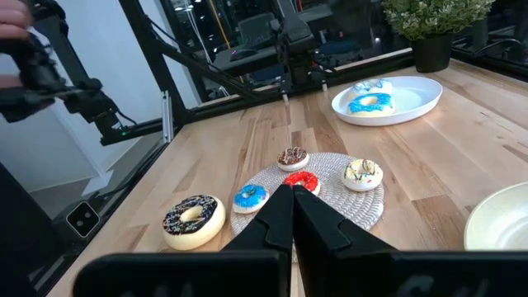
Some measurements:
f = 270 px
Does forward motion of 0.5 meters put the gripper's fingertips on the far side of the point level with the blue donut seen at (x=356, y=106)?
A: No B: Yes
B: Yes
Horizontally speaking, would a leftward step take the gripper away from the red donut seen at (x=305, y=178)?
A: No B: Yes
B: Yes
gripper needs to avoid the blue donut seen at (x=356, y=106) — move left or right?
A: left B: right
A: left
